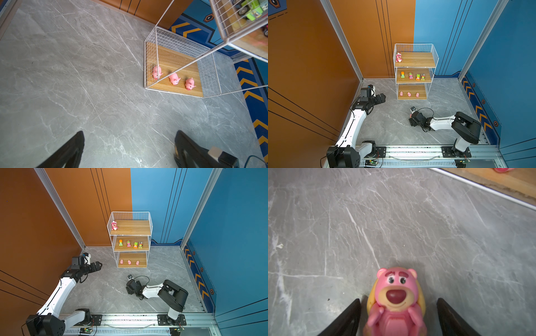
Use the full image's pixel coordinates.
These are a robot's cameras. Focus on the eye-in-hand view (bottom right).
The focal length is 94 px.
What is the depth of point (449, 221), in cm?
12.8
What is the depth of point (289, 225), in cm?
12.5
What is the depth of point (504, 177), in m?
0.133
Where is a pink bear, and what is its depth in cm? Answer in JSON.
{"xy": [395, 299], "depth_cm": 7.4}
